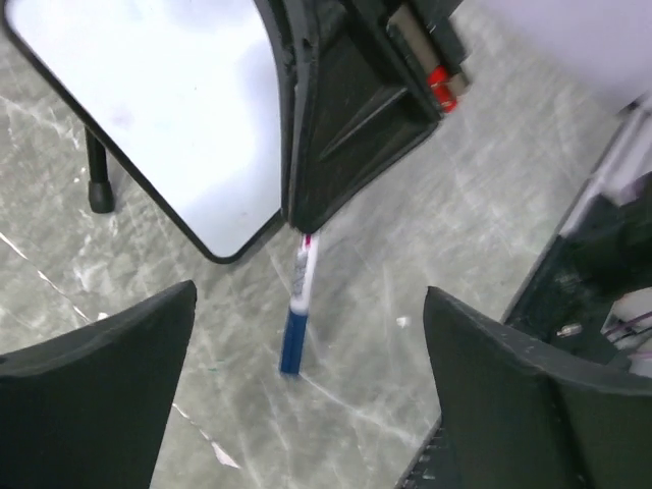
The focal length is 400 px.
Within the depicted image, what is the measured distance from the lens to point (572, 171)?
18.16 inches

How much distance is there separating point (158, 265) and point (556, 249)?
1.260 feet

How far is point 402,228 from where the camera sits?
386 millimetres

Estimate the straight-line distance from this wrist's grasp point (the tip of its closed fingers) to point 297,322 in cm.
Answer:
6.1

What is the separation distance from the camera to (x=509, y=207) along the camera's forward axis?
422mm

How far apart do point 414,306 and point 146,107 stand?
26.5 cm

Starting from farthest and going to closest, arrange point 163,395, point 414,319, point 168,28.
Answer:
1. point 414,319
2. point 168,28
3. point 163,395

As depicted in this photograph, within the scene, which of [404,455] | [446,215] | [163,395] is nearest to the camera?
[163,395]

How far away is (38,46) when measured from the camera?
222 millimetres

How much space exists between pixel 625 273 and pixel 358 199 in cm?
24.8

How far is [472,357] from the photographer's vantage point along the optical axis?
99mm

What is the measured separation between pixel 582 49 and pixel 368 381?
1.722ft

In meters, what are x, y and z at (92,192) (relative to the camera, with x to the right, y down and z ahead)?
(-0.184, -0.044, 0.313)

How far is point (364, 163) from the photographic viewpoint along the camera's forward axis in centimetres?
18.3

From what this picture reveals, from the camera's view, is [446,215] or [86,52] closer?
[86,52]

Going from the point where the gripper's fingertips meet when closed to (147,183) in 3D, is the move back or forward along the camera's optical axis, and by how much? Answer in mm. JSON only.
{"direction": "forward", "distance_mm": 121}

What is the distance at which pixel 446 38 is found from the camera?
15.7cm

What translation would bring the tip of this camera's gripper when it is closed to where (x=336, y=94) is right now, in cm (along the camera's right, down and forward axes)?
(1.1, -8.1, 1.6)

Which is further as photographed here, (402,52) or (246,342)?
(246,342)

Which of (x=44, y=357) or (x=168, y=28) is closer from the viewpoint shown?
(x=44, y=357)

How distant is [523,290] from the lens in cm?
38.9

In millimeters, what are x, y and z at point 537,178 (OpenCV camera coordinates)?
(240, -77, 446)

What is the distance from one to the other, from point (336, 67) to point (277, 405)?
0.247 m

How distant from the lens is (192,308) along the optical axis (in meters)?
0.145

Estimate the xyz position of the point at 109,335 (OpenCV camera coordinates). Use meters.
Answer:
(-0.051, 0.021, 0.093)

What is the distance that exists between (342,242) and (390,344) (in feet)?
0.326

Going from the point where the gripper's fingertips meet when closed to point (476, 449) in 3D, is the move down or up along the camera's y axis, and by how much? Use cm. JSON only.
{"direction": "down", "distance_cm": 3.2}
